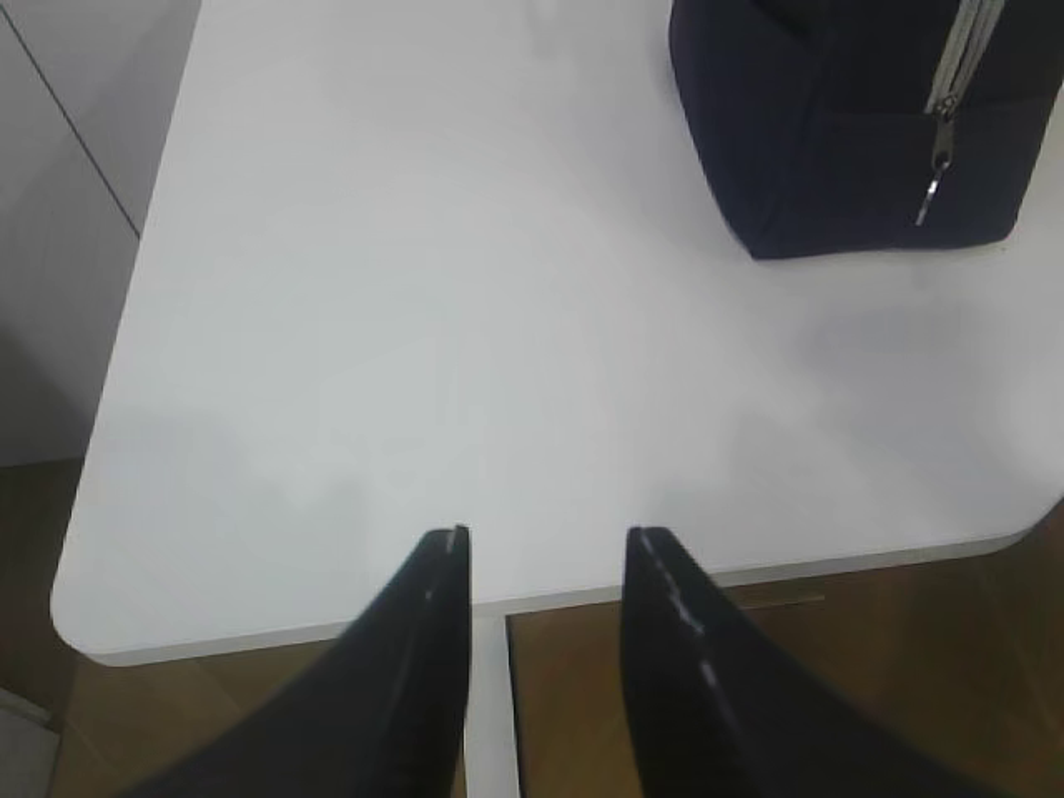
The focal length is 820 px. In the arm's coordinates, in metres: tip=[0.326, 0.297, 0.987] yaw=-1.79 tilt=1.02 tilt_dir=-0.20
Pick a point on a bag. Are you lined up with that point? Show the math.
Bag: at (866, 117)
Spot straight below the gripper: below the image
Gap right in the image ≈ 0.134 m
Gap up in the image ≈ 0.256 m
Image right, in the arm's axes = (cos(yaw), sin(yaw)) = (cos(-1.79), sin(-1.79)) = (-0.217, -0.976)
Image up, in the arm's axes = (-sin(yaw), cos(yaw)) = (0.976, -0.217)
Move = gap right × image right + gap up × image up = 0.134 × (-0.217, -0.976) + 0.256 × (0.976, -0.217) = (0.221, -0.186) m
Goal = tip + move = (0.326, 0.297) + (0.221, -0.186) = (0.547, 0.111) m
Distance to move = √(0.221² + (-0.186)²) = 0.289 m
Lined up (within 0.02 m)? 0.289 ≥ 0.02, so no
